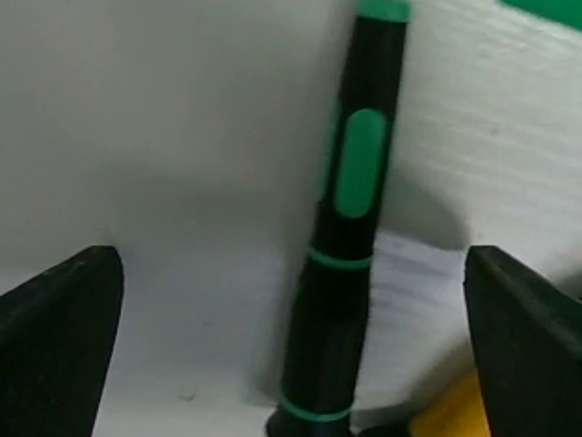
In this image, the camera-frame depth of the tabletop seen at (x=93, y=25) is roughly 5.1 in.
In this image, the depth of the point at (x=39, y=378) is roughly 4.3 in.
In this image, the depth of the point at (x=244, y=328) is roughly 6.3 in.
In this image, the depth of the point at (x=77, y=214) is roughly 5.7 in.
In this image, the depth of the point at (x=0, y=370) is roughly 3.8 in.
